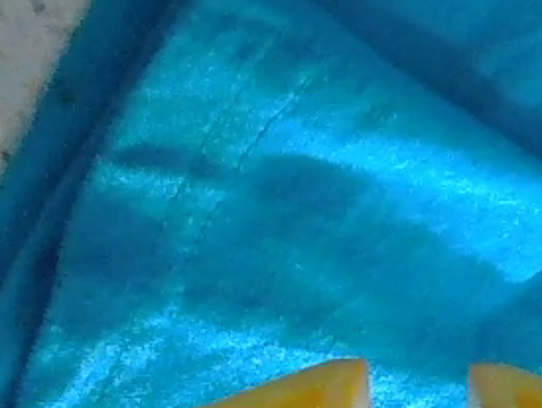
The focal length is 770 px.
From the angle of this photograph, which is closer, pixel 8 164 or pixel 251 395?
pixel 251 395

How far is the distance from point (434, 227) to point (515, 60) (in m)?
0.034

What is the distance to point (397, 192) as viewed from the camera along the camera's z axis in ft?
0.409

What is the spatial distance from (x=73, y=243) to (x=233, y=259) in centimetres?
2.4

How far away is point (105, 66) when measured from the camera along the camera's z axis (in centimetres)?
10.9

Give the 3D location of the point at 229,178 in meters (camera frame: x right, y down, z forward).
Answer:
(-0.006, -0.004, 0.118)

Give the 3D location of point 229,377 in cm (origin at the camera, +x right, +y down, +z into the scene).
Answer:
(-0.6, 2.8, 13.3)

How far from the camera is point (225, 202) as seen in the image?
12.0 cm

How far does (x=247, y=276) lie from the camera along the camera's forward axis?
4.97 inches

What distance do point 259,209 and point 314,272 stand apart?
16 mm

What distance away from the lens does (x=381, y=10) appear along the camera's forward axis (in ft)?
0.392

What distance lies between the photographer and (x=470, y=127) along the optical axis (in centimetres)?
12.0

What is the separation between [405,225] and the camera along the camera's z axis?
5.10 inches

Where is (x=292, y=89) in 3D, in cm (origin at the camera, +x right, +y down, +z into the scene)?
(0.3, -1.7, 11.1)

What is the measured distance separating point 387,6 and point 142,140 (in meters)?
0.043

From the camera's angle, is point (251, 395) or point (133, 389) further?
point (133, 389)

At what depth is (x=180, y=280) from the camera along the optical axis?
12.3 centimetres

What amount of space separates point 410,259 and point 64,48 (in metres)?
0.066

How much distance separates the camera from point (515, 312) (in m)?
0.147

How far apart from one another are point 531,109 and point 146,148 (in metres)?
0.071
